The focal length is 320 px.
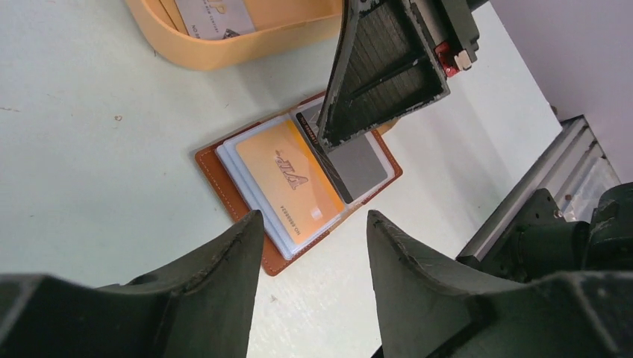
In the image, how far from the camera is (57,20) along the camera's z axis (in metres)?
0.209

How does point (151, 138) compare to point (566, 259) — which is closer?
point (151, 138)

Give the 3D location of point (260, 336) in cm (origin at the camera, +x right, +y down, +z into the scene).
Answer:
(-4.0, 10.8, 22.0)

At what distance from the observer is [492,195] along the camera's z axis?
37.0 cm

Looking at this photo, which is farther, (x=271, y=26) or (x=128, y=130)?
(x=271, y=26)

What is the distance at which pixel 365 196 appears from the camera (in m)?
0.277

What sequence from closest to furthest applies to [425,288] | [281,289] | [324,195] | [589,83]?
1. [425,288]
2. [281,289]
3. [324,195]
4. [589,83]

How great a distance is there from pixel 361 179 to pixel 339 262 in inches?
2.86

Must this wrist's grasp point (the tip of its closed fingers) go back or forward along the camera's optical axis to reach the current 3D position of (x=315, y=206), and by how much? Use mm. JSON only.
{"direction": "forward", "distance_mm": 100}

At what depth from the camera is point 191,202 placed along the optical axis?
0.220 m

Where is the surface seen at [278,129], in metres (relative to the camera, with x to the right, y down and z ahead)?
(-0.031, -0.040, 0.252)

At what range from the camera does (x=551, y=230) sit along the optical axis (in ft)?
1.069

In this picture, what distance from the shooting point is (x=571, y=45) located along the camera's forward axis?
1.599 ft

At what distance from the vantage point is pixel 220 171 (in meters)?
0.228

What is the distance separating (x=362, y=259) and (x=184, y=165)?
159mm

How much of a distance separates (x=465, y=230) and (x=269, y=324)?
22.5 cm

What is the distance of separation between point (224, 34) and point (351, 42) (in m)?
0.129

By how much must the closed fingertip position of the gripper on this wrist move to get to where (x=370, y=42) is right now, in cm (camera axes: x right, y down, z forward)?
(3.0, -9.3, 2.5)

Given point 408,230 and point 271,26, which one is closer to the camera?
point 271,26

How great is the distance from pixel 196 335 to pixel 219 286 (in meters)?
0.016

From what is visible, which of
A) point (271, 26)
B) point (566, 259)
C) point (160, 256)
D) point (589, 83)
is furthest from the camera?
point (589, 83)

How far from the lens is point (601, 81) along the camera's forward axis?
484mm

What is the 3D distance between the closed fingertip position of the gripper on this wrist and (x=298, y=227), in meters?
0.091

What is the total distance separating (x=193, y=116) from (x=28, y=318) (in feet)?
0.720

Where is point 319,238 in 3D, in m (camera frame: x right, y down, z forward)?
(0.001, 0.046, 0.254)

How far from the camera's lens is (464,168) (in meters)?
0.358

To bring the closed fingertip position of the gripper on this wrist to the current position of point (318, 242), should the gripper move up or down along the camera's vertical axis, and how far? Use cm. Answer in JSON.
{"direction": "down", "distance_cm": 3.2}
